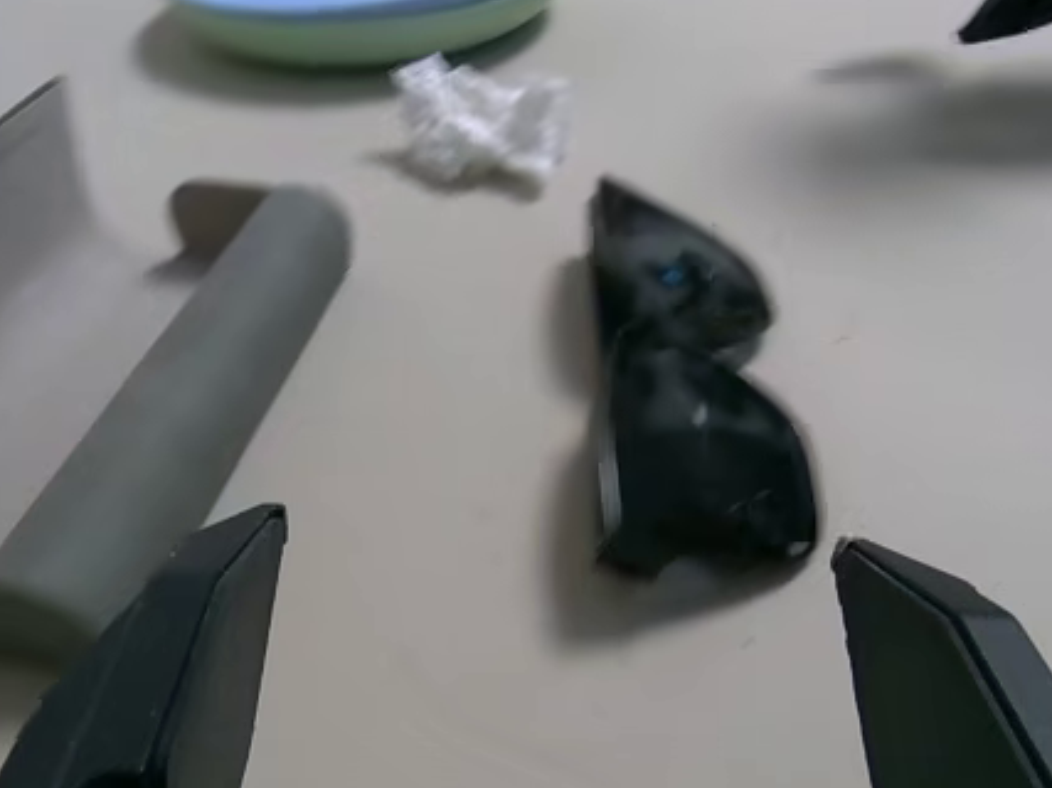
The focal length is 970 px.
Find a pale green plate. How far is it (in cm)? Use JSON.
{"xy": [424, 23], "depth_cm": 38.8}
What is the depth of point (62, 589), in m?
0.176
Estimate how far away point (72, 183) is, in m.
0.284
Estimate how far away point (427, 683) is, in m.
0.192
